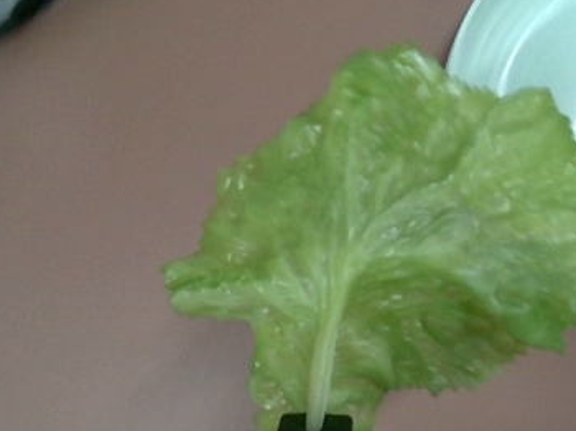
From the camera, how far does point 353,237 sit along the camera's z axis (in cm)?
14.7

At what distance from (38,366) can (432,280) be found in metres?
0.297

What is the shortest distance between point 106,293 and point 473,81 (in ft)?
0.760

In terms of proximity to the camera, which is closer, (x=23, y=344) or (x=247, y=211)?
(x=247, y=211)

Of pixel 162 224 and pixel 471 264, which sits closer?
pixel 471 264

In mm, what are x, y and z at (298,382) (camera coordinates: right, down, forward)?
(3, 40, 150)

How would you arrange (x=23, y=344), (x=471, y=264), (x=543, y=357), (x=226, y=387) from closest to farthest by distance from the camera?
(x=471, y=264) < (x=543, y=357) < (x=226, y=387) < (x=23, y=344)

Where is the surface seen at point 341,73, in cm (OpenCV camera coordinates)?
(1.4, -3.6, 16.2)

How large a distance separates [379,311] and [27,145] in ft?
0.990

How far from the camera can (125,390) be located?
364 millimetres

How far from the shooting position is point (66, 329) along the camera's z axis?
37.4 centimetres

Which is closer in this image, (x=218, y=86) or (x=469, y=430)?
(x=469, y=430)

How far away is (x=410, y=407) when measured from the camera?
329 millimetres

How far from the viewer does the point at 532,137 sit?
15.3cm

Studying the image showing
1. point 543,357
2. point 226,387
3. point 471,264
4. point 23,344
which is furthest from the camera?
point 23,344

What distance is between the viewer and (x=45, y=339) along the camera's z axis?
0.377 metres

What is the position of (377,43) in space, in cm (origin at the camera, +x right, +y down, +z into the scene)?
(4.9, -9.4, 34.7)

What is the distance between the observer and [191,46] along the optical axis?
0.372 m

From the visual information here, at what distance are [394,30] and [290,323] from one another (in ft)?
0.785

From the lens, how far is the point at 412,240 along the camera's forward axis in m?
0.146

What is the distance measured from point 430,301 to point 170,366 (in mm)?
242

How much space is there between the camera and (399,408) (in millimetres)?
331
